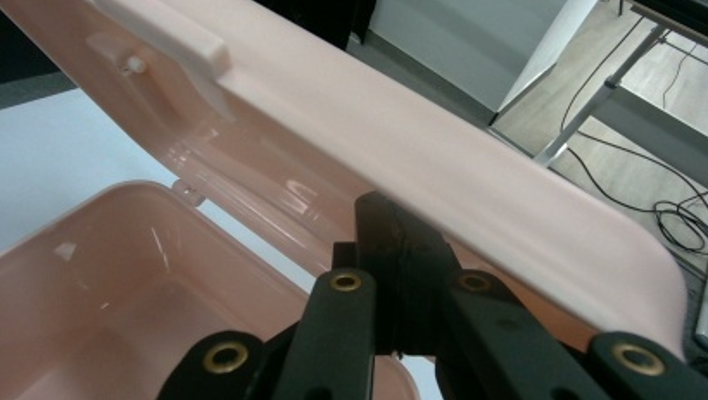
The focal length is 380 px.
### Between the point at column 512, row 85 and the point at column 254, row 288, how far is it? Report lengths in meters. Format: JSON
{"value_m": 1.640}

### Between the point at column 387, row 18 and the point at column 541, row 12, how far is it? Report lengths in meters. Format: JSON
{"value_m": 0.678}

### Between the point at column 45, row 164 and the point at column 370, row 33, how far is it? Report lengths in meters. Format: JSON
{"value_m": 1.738}

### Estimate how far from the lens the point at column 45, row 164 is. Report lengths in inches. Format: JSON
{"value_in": 14.3}

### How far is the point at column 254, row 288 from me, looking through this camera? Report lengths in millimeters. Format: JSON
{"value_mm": 247}

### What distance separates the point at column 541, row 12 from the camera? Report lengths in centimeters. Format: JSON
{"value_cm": 137.8}

